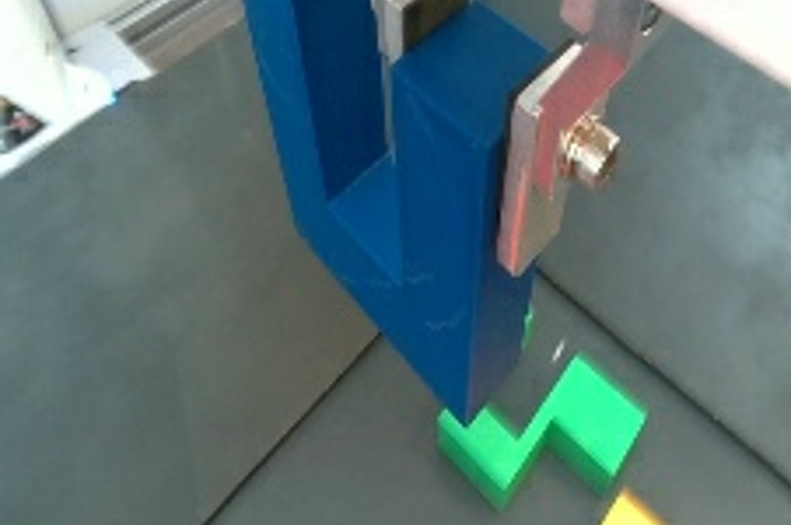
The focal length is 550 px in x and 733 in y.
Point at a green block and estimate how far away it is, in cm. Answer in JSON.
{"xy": [586, 421], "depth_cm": 38.5}
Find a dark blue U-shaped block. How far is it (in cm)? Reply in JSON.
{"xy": [411, 232], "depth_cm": 16.9}
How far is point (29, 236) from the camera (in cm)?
32.0
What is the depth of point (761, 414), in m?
0.39
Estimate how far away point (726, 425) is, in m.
0.41
